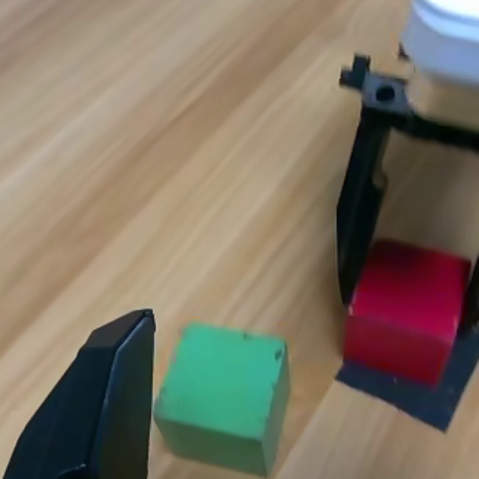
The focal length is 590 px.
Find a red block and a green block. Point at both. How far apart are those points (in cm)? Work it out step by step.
Red block: at (404, 318), depth ≈ 22.0 cm
Green block: at (226, 387), depth ≈ 20.8 cm
Offset in the image plane ≈ 7.0 cm
Depth offset = 22.0 - 20.8 = 1.2 cm
Straight-line distance = √(offset in the image plane² + depth offset²) = √(7.0² + 1.2²) = 7.1 cm
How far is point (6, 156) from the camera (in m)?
0.349
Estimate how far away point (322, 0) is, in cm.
42.1
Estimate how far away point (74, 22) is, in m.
0.422
